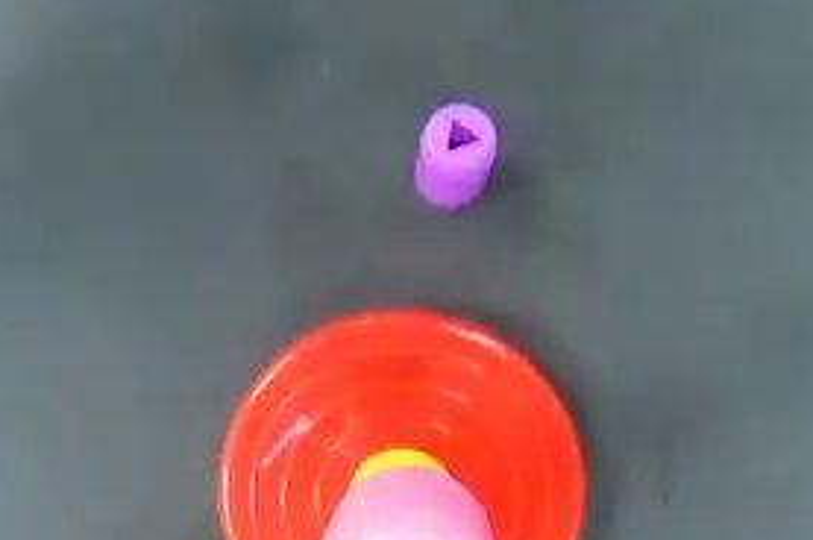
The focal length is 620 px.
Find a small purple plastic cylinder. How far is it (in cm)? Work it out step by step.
Pixel: (456, 145)
Opposite edges: (418, 144), (490, 168)
Apparent span = sqrt((490 - 418)**2 + (168 - 144)**2) = 76 px
True span ~ 3.2 cm
Distance = focal length * true span / apparent span = 620 * 3.2 / 76 = 26.1 cm
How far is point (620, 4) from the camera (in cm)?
30.6
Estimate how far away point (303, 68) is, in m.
0.30
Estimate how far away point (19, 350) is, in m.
0.29
